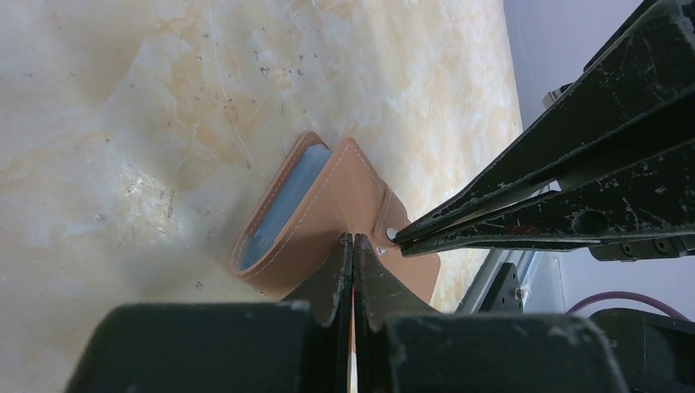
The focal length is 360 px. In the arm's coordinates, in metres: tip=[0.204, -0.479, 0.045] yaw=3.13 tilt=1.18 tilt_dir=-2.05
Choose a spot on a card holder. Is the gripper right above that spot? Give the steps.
Card holder: at (351, 204)
Where the gripper would land: (304, 241)
Error right in the picture: about 0.000 m
Error up in the picture: about 0.016 m
Picture right, in the arm's axes = (cos(yaw), sin(yaw)) = (cos(3.13), sin(3.13)) = (-1.000, 0.012)
Picture up, in the arm's axes = (-sin(yaw), cos(yaw)) = (-0.012, -1.000)
Move = error right * picture right + error up * picture up = 0.000 * (-1.000, 0.012) + 0.016 * (-0.012, -1.000) = (0.000, -0.016) m
New position = tip + move = (0.204, -0.479) + (0.000, -0.016) = (0.204, -0.495) m
Length of the move = sqrt(0.000^2 + (-0.016)^2) = 0.016 m
Lined up (within 0.02 m)? 0.016 < 0.02, so yes
